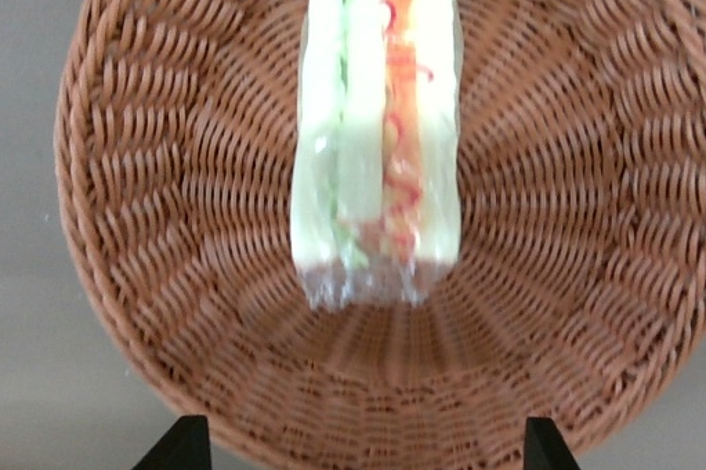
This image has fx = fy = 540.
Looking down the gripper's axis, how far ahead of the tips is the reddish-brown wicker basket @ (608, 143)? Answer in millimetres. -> Still 107 millimetres.
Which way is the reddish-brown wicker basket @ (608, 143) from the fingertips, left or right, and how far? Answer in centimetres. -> That's 10.7 centimetres right.
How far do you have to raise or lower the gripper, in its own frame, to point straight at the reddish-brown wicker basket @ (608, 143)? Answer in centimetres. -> It's 8.8 centimetres up.
